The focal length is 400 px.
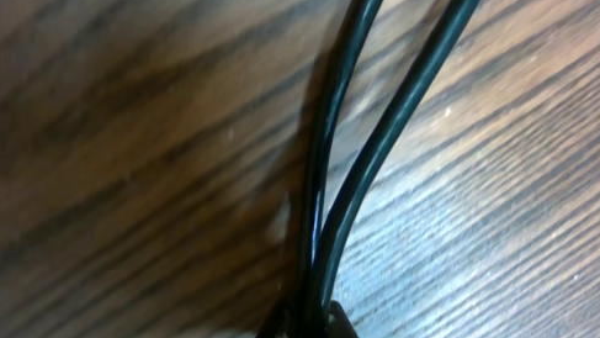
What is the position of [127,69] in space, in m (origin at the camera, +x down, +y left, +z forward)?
(-0.018, 0.031, 0.073)

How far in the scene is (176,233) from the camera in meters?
0.085

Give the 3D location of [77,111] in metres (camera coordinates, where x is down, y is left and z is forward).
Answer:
(-0.010, 0.040, 0.074)

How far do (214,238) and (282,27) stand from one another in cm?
4.5

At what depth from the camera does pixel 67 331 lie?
0.087 metres

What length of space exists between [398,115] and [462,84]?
0.053 feet

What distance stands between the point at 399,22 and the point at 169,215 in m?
0.061

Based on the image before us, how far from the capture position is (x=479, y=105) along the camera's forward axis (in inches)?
3.46

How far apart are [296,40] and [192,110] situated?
2.4cm

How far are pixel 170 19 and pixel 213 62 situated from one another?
0.033ft

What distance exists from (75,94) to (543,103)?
98 mm

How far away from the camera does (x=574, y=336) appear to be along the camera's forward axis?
11.9 centimetres

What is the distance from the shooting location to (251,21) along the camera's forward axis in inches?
2.93

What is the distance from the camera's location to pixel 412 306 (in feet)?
0.337

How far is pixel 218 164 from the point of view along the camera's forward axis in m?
0.082

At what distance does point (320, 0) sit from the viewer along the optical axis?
2.96 inches

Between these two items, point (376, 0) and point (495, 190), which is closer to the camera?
point (376, 0)

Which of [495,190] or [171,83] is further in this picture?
[495,190]

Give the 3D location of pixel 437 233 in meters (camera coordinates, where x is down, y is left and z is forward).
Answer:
(0.016, -0.034, 0.097)

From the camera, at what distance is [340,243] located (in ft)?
0.291
